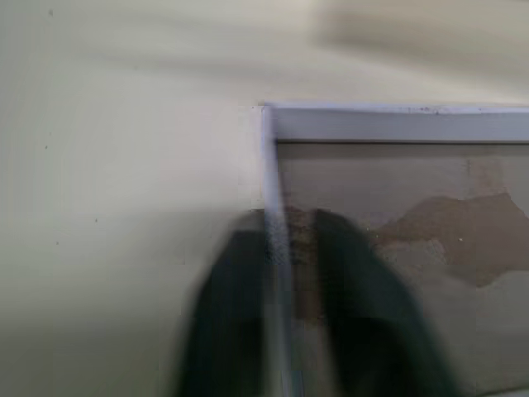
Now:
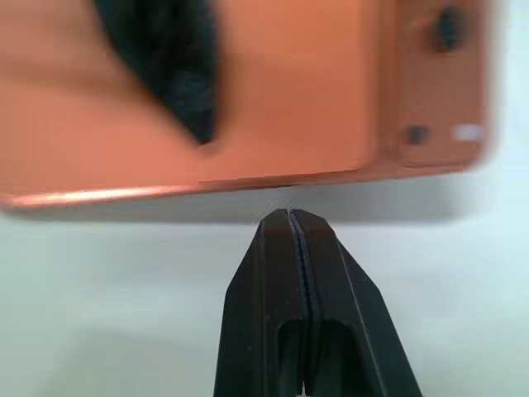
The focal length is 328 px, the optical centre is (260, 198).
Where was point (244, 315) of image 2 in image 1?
on the gripper
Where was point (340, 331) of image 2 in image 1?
on the gripper
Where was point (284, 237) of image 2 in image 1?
on the gripper
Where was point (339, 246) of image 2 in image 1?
on the gripper
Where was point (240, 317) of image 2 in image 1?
on the gripper
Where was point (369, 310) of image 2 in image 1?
on the gripper
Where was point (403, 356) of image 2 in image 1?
on the gripper
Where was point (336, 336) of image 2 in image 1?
on the gripper
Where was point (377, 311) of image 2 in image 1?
on the gripper
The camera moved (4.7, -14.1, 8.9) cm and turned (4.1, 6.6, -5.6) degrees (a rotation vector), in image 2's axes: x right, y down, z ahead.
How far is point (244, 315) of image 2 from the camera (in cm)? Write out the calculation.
Same point in image 1: it moves with the camera, so can't triangulate
Depth ≈ 5.9 cm
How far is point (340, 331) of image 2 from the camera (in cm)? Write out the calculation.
Same point in image 1: it moves with the camera, so can't triangulate
Depth ≈ 5.7 cm
